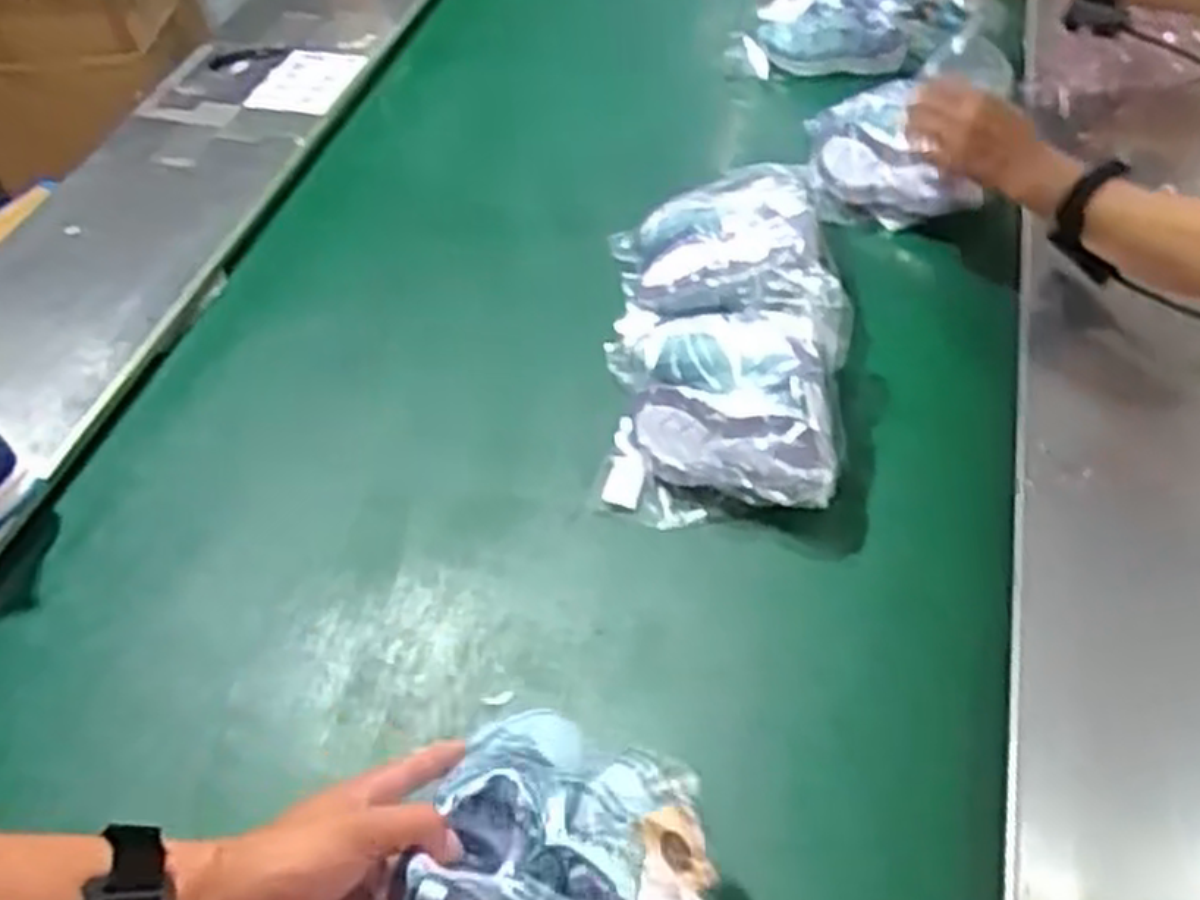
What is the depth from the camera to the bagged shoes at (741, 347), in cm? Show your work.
Opposite edges: (728, 173), (725, 509)
Physical size across the view ≈ 29.7 cm
Size in the image = √((728 - 725)² + (509 - 173)²) = 336 px
Focal length ≈ 1090 px
Distance from the camera = focal length × physical size / size in the image = 1090 × 29.7 / 336 = 96.3 cm
